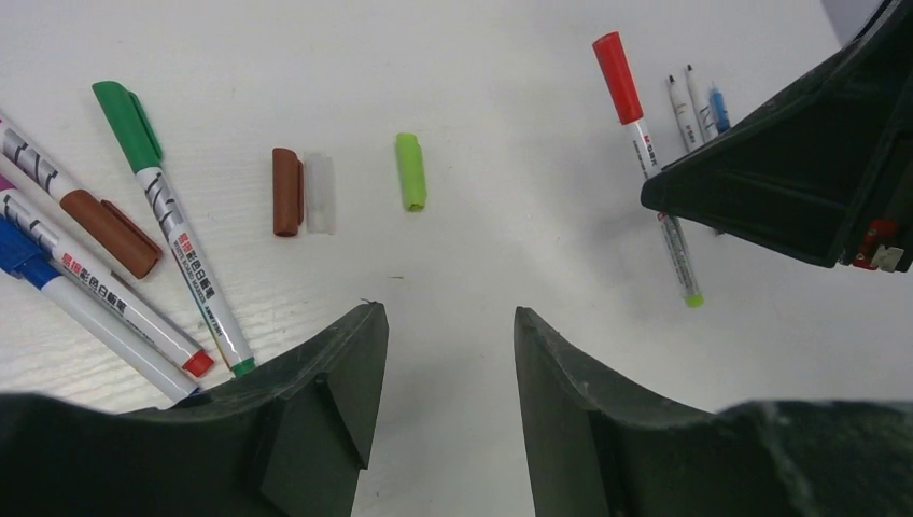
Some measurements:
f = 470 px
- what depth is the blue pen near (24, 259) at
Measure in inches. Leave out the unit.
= 6.7
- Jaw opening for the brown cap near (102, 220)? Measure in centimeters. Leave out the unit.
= 1.5
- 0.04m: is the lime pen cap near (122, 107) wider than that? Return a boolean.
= false
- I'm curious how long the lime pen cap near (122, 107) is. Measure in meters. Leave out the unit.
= 0.040
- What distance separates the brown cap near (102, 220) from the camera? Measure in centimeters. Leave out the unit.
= 18.4
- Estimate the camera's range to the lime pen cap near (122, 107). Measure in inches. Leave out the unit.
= 7.8
